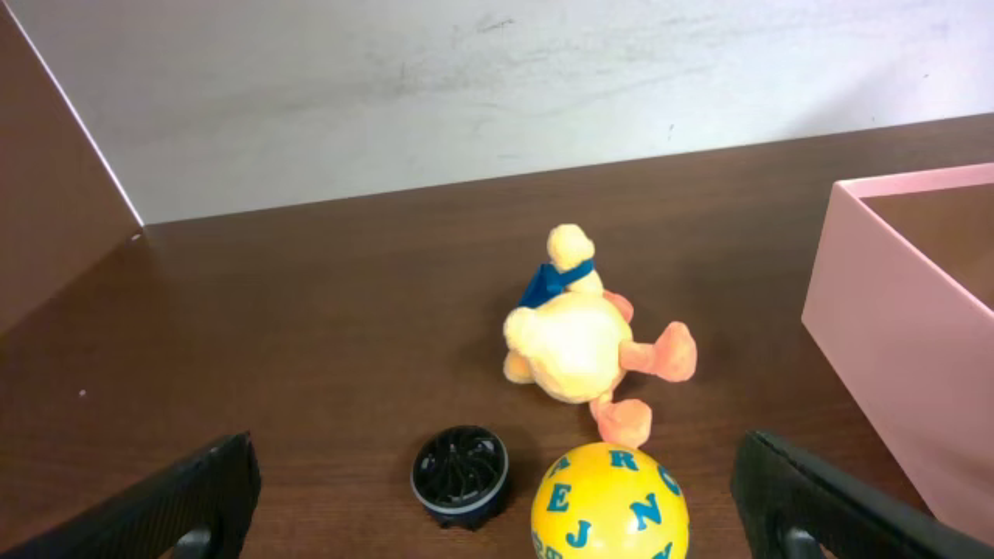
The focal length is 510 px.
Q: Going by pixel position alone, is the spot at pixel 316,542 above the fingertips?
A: No.
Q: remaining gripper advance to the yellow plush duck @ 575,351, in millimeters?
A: 168 mm.
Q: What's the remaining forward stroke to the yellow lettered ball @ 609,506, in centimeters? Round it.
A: 7 cm.
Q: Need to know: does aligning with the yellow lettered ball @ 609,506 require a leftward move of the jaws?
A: No.
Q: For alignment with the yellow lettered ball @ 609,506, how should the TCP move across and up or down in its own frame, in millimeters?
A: Right by 46 mm, down by 102 mm.
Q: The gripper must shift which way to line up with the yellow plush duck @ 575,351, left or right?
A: Right.
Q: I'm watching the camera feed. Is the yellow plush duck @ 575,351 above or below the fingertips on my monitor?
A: Above.
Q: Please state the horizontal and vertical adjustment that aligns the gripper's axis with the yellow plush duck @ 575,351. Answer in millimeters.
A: Right by 43 mm, down by 89 mm.
